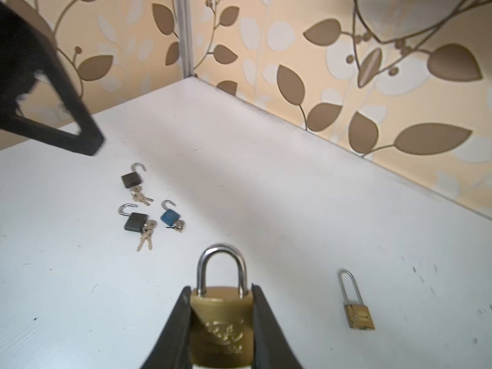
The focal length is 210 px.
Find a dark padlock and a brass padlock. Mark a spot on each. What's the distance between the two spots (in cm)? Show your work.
Dark padlock: at (136, 221), depth: about 35.9 cm
Brass padlock: at (222, 331), depth: about 7.3 cm
Offset in the image plane: about 15.1 cm
Depth offset = 35.9 - 7.3 = 28.6 cm
Straight-line distance = sqrt(offset in the image plane^2 + depth offset^2) = sqrt(15.1^2 + 28.6^2) = 32.3 cm
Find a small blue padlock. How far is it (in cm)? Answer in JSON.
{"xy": [171, 217], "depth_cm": 36.9}
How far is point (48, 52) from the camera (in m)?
0.13
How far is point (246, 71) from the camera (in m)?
0.67
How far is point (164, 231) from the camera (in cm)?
36.3
